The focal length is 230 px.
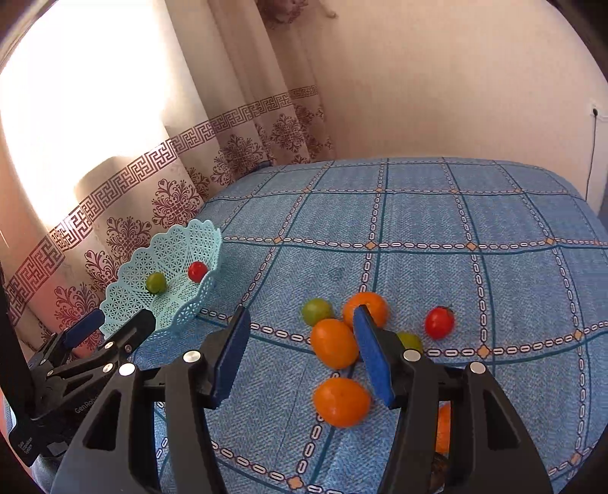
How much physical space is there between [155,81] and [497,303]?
2.330 ft

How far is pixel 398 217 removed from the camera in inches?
11.62

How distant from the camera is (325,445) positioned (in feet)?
0.429

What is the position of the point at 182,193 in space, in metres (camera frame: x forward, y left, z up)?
(0.457, 0.261, 0.126)

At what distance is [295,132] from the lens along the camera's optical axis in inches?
28.91

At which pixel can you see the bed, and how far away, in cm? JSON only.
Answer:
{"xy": [494, 274], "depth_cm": 18.7}

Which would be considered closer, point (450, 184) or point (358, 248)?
point (358, 248)

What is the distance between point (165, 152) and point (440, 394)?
1.749ft

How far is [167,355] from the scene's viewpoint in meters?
0.226

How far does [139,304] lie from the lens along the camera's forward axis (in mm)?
290

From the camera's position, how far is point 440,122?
0.785 m

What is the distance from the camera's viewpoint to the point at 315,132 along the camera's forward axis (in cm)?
101.1

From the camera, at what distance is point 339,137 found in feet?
3.448

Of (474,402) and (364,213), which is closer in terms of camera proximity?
(474,402)

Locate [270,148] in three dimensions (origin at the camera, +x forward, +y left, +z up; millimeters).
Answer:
(771, 110, 364)

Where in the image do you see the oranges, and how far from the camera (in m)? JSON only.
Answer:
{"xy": [334, 342], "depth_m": 0.169}

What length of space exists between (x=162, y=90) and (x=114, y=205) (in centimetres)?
28.4

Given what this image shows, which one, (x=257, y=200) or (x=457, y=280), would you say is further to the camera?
(x=257, y=200)

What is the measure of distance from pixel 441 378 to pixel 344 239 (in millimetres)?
240
